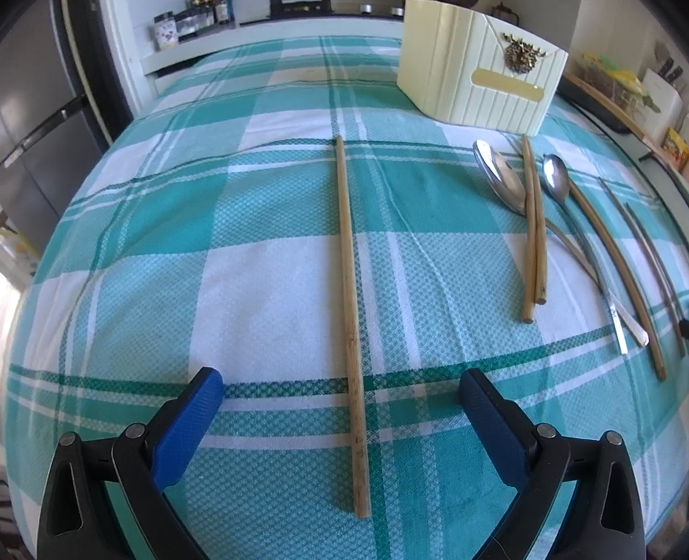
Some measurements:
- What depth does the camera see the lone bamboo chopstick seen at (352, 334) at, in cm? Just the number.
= 11.9
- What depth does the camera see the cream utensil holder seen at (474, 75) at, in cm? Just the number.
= 18.5
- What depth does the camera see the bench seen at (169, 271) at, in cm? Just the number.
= 13.5
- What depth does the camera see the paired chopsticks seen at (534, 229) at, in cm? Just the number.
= 15.2
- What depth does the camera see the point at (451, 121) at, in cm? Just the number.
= 23.0
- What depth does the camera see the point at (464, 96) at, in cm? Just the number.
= 20.5
